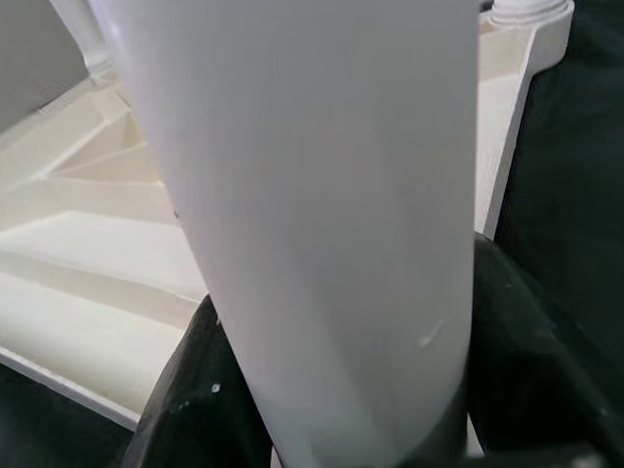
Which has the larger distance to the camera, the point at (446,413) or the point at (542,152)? point at (542,152)
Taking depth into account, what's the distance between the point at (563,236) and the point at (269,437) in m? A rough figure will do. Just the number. 0.19
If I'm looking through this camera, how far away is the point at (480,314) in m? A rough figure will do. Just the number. 0.06
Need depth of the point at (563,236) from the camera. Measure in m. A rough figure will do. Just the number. 0.21
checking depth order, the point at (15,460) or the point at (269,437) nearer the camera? point at (269,437)
